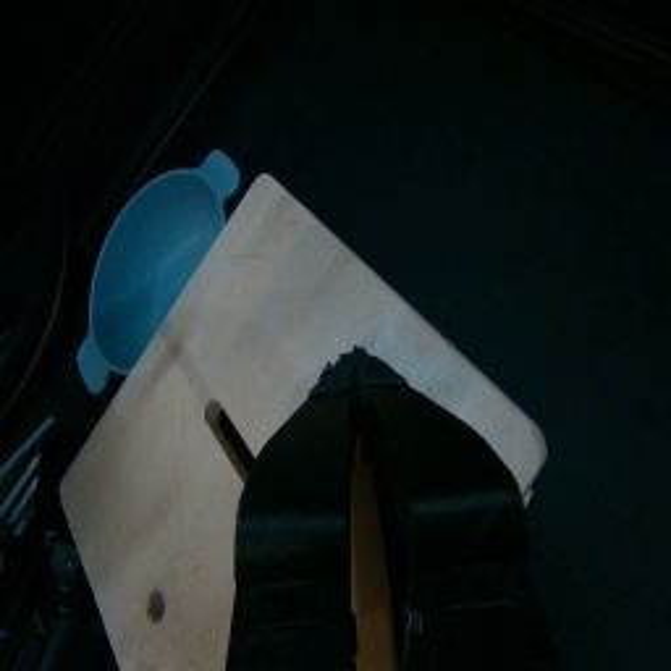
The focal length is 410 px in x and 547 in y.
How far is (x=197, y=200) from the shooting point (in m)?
0.333

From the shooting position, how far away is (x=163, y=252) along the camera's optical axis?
35.0cm

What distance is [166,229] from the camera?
0.348 meters

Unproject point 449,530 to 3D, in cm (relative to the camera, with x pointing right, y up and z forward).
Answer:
(2.0, -2.5, 7.1)

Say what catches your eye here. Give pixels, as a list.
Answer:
- carrot (368, 604)

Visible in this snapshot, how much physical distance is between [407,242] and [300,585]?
0.226 meters

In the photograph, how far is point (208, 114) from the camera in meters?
0.412

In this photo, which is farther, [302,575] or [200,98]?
[200,98]

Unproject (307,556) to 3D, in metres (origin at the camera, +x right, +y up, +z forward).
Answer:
(-0.005, -0.028, 0.071)

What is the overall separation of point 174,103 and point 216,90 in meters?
0.052

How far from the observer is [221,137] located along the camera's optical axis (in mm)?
391

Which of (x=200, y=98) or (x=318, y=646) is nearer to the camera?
(x=318, y=646)

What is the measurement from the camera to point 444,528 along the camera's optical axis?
0.071m

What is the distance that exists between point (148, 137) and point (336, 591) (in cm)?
45.5

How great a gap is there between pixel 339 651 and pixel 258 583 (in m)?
0.016

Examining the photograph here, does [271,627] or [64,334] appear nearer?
[271,627]

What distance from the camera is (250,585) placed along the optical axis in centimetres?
7.1

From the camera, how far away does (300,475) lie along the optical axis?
80 mm
